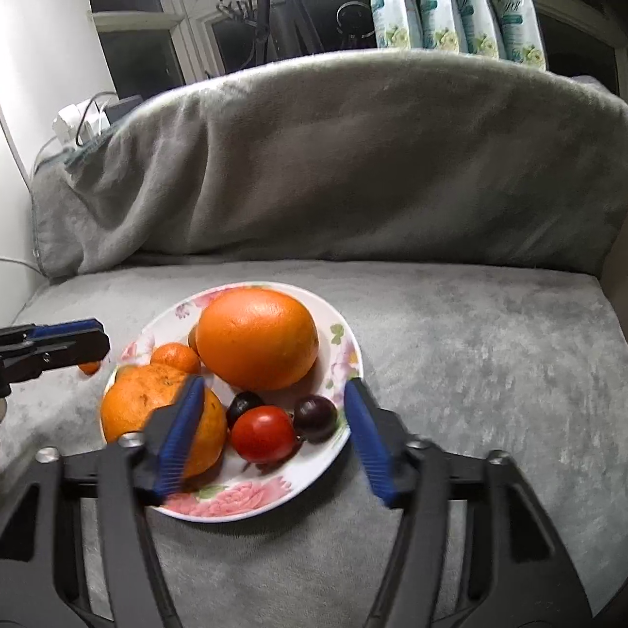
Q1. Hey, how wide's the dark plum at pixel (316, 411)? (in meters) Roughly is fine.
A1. Looks like 0.02 m.

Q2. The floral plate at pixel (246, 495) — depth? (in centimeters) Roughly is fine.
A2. Depth: 13 cm.

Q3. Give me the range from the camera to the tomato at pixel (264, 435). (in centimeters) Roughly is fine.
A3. That's 14 cm.

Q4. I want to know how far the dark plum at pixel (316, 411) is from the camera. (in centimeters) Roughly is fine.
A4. Around 14 cm.

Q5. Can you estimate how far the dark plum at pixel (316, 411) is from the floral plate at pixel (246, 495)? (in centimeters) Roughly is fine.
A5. Around 6 cm.

